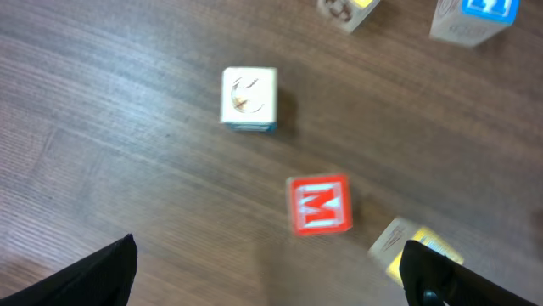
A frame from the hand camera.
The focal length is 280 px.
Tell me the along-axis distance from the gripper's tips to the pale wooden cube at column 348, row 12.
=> 114 mm
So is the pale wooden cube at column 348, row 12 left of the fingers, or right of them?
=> Right
